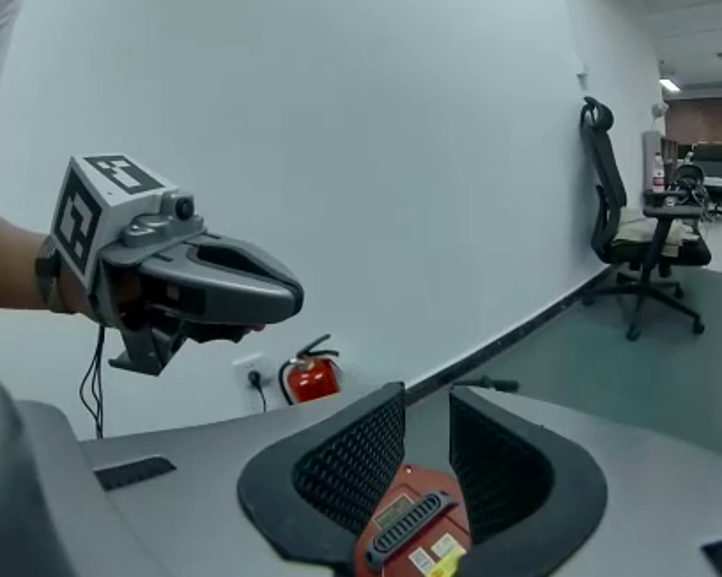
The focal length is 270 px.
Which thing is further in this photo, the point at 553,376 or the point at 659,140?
the point at 659,140

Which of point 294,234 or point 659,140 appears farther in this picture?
point 659,140

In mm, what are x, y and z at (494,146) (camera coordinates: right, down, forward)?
(475, -524, 807)

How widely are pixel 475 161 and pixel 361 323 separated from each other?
26.77 inches

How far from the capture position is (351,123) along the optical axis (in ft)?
2.18

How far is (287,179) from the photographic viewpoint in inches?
26.61

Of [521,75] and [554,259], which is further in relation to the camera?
[554,259]

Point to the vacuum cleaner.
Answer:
[411, 540]

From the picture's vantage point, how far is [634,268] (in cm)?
95.8

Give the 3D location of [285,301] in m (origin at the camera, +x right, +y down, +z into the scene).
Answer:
(-0.051, 0.009, 0.184)

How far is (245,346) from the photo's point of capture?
78.1 centimetres

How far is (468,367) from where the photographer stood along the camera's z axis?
109.3cm

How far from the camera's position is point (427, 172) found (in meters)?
0.77

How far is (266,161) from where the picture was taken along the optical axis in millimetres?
646

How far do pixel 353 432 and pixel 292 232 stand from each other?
69.3cm

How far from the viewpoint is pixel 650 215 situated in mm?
646

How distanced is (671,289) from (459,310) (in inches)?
54.98

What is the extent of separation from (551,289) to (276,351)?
4.196 feet
